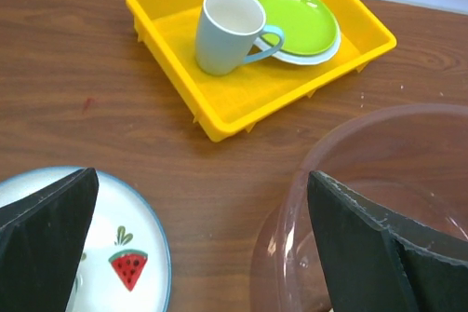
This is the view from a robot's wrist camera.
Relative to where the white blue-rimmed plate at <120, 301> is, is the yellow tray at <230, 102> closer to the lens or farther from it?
farther

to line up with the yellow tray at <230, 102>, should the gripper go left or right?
right

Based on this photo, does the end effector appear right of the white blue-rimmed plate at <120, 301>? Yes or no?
yes

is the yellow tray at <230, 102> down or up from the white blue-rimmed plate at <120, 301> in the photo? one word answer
up

